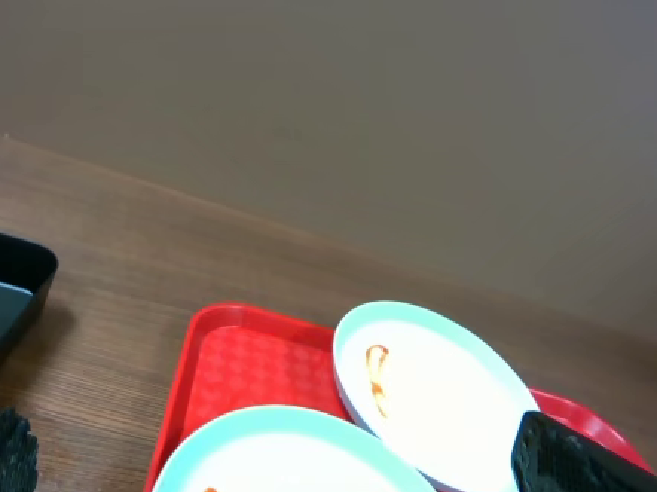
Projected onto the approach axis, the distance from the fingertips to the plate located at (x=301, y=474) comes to 0.14 m.
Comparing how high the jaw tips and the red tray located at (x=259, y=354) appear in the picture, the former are lower.
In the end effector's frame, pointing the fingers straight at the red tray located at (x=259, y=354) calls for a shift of 0.01 m left and 0.16 m down.
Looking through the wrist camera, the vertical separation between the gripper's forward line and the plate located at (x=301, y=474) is 0.17 m down.
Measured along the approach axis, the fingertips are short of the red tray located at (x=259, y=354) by 0.25 m.
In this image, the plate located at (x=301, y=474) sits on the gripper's right.
